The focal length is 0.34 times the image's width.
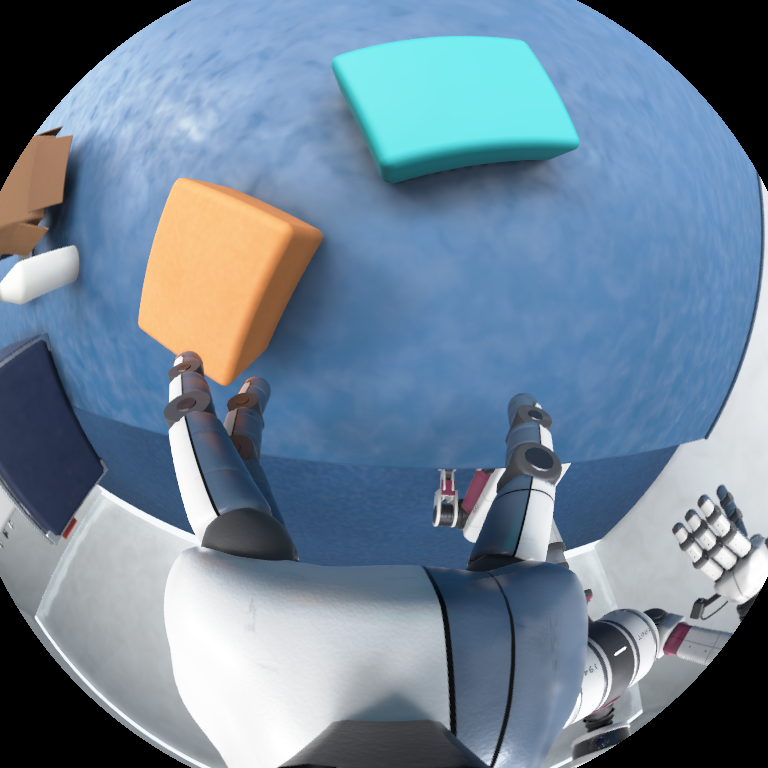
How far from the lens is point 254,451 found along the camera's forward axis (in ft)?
0.277

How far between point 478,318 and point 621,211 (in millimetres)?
245

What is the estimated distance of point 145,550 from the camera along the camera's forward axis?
6.669ft

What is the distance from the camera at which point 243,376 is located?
282mm

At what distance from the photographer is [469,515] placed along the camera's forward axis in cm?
80.1

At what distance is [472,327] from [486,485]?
625mm

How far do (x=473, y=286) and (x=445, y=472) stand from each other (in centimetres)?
86.0

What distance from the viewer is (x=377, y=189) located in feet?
0.609

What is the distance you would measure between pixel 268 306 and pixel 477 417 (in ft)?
0.851

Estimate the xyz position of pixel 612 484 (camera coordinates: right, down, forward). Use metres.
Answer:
(2.123, 0.934, 1.611)

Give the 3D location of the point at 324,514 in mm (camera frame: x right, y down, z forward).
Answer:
(-429, 941, 1673)

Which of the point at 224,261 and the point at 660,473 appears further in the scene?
the point at 660,473

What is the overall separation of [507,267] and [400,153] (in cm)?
14.8

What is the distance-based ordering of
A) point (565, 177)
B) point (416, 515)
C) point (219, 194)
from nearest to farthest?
point (219, 194) → point (565, 177) → point (416, 515)

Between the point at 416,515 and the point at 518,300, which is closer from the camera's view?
the point at 518,300

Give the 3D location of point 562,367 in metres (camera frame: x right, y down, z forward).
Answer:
(0.220, -0.020, 0.267)

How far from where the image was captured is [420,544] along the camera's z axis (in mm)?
1894

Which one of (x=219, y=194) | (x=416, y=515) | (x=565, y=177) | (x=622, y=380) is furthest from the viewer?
(x=416, y=515)

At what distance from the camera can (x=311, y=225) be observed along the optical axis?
20.2 centimetres

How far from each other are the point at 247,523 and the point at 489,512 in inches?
2.82

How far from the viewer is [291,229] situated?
13.3 centimetres

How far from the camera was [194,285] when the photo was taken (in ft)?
0.468

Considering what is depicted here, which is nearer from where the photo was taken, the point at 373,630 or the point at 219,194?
the point at 373,630
